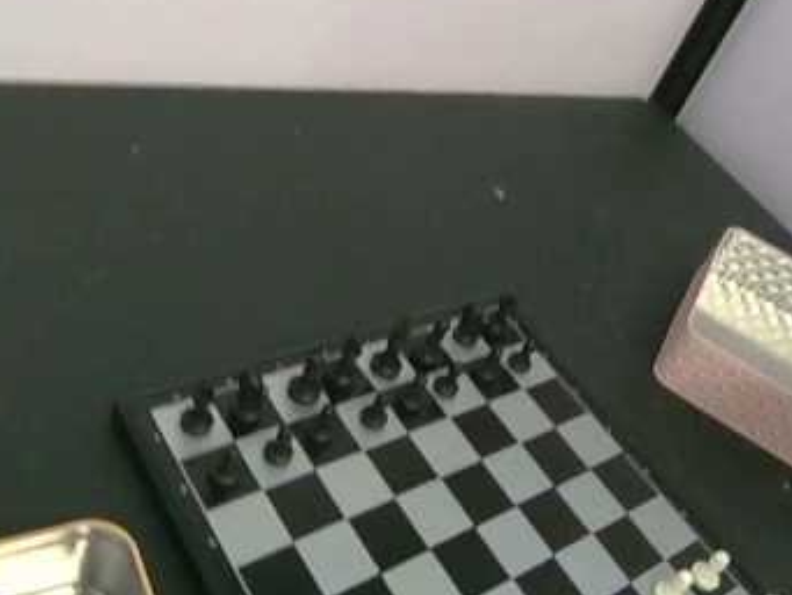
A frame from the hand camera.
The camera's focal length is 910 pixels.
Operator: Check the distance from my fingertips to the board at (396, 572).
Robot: 38.0 centimetres
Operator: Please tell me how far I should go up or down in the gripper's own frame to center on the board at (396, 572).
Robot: 28.7 centimetres down
